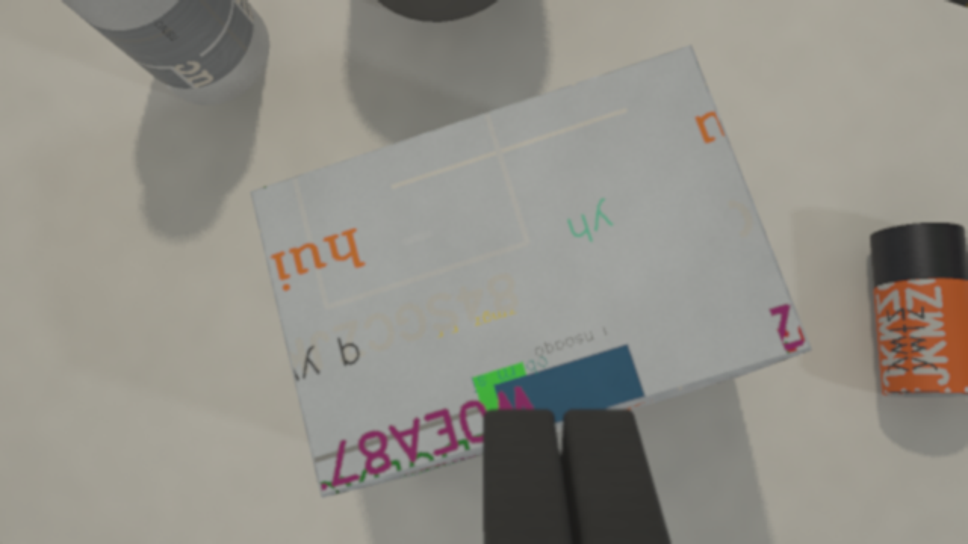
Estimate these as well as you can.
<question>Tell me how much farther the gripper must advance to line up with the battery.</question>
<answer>11.5 centimetres</answer>
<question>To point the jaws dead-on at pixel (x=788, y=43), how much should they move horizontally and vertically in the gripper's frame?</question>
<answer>Right by 9.8 centimetres, up by 1.6 centimetres</answer>
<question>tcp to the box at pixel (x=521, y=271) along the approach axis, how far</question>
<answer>7.5 centimetres</answer>
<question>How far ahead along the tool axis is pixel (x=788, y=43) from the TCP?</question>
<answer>19.7 centimetres</answer>
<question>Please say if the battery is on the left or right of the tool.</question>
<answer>Right</answer>
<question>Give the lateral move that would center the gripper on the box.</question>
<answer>Left by 0.1 centimetres</answer>
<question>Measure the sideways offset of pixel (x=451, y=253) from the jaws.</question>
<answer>Left by 1.7 centimetres</answer>
